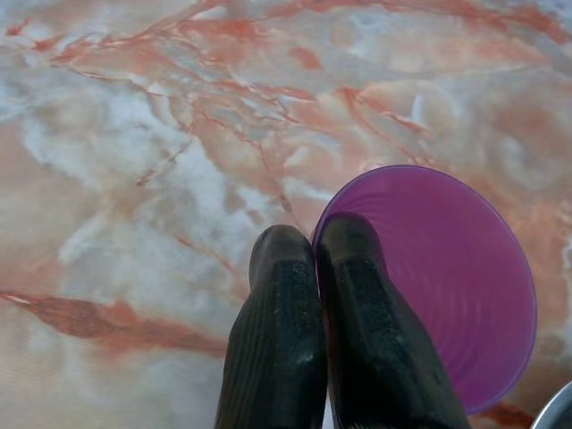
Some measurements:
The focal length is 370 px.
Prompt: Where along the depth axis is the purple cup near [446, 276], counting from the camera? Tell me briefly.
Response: Close to 13.2 centimeters.

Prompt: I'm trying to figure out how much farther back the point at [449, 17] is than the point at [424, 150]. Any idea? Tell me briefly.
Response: The point at [449, 17] is 8.5 centimeters farther back.

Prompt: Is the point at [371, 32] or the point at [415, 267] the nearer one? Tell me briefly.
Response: The point at [415, 267] is closer to the camera.

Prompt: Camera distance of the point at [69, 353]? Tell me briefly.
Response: Around 16.2 centimeters.

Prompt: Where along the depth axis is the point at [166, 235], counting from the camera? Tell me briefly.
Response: Approximately 19.4 centimeters.

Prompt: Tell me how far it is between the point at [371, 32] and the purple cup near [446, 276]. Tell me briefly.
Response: Straight line: 25.0 centimeters.

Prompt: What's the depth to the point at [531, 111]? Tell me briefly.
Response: Approximately 29.2 centimeters.

